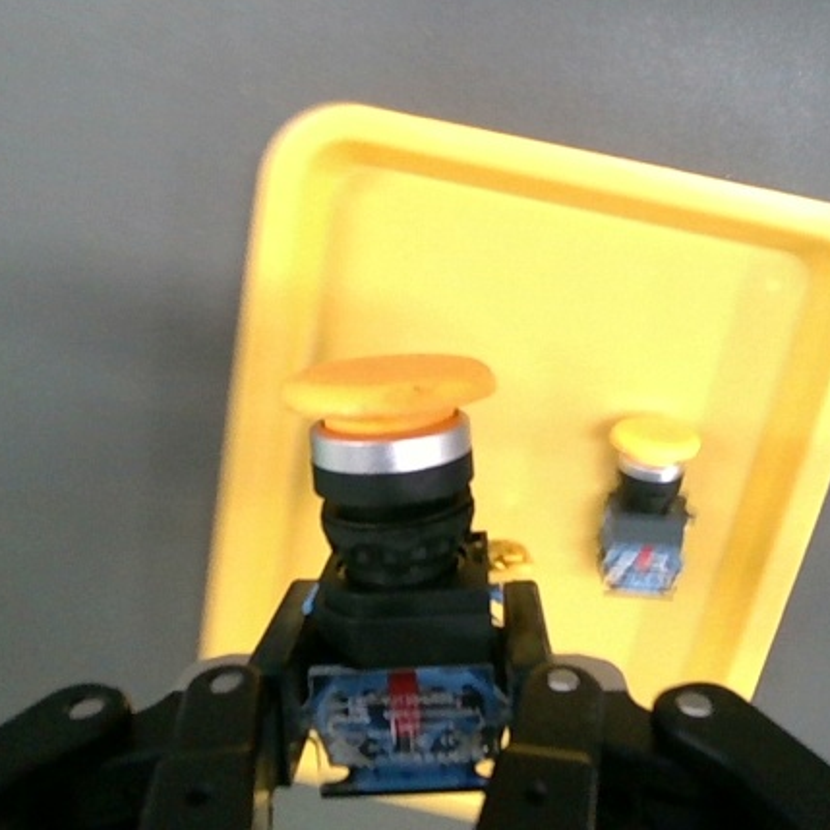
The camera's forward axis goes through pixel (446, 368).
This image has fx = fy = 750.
position of the yellow button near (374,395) wrt camera, x right, y down, z forward, units cm?
(-1.3, 0.5, 13.4)
